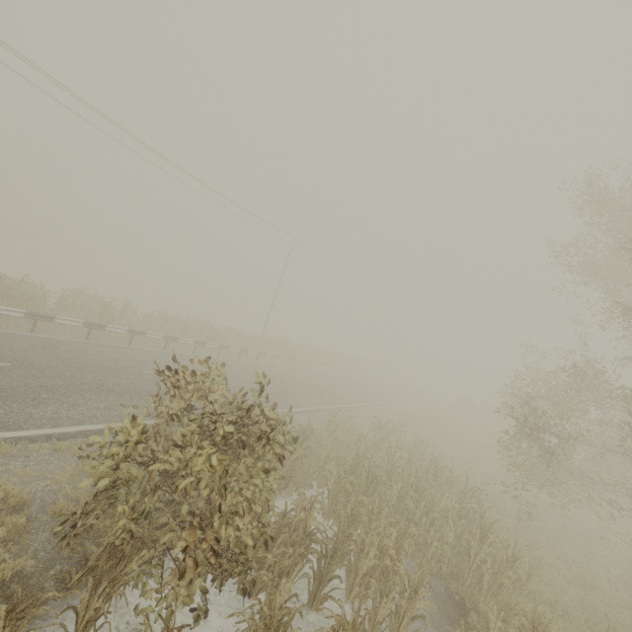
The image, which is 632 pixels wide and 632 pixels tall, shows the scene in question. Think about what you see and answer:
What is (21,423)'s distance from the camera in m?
7.16

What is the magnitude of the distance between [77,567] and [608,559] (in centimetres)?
1722

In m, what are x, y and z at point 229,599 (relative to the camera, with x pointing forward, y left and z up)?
(5.70, 1.56, -5.12)

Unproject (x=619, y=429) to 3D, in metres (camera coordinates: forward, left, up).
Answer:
(10.34, -9.93, -3.70)

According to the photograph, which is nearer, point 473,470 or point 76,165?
point 473,470

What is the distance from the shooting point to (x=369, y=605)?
6.66 meters

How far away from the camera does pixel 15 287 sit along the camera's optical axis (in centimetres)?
1332

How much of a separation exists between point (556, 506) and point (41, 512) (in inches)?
596

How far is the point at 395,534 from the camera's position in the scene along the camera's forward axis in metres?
7.09

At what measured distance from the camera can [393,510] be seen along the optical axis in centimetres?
897

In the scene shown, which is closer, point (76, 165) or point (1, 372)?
point (1, 372)

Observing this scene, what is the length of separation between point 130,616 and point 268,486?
2772mm

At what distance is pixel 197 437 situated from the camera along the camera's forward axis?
188 inches

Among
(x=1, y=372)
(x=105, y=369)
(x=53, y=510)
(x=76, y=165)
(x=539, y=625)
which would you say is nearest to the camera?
(x=53, y=510)

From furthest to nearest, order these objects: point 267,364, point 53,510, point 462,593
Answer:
point 267,364
point 462,593
point 53,510

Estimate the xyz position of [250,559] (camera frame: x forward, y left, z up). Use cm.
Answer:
(479, 100, -369)

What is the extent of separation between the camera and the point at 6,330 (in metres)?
12.2

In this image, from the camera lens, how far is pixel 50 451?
6.92 meters

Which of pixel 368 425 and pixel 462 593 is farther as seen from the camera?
pixel 368 425

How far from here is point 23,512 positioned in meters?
5.33
